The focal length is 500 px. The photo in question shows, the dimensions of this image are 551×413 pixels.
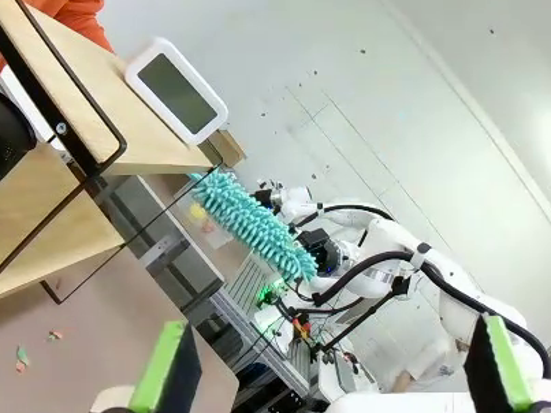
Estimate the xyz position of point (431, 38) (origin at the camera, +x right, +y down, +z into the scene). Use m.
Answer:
(1.129, -1.202, 3.334)

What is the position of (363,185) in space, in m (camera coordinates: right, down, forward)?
(0.632, -0.151, 3.555)

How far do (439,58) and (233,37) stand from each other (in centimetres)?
155.7

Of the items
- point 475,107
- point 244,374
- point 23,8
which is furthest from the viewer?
point 475,107

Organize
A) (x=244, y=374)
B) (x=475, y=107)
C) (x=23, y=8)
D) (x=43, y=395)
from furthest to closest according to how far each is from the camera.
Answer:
1. (x=475, y=107)
2. (x=244, y=374)
3. (x=43, y=395)
4. (x=23, y=8)

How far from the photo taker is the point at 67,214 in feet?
2.008

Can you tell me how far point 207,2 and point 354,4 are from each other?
1122 millimetres

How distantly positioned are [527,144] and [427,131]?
2.435ft

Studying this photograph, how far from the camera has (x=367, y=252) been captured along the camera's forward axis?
1.062m

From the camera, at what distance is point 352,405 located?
91.2 cm

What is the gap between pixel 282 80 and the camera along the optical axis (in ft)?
11.753

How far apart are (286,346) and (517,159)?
2.374m

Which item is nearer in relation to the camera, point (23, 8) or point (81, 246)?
point (23, 8)

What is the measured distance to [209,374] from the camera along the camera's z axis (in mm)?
1037

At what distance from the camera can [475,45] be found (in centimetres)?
283.3

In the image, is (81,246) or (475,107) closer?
(81,246)

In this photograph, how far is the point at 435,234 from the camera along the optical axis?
352.0 cm

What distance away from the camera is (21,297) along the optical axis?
0.662m

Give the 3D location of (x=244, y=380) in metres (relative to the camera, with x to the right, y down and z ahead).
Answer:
(-0.173, 0.970, 2.650)

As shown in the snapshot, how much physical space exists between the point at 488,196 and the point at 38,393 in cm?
349.0

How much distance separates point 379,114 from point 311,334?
1.689 m

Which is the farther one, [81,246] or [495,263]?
[495,263]

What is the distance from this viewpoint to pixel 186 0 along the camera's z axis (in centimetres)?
294.0
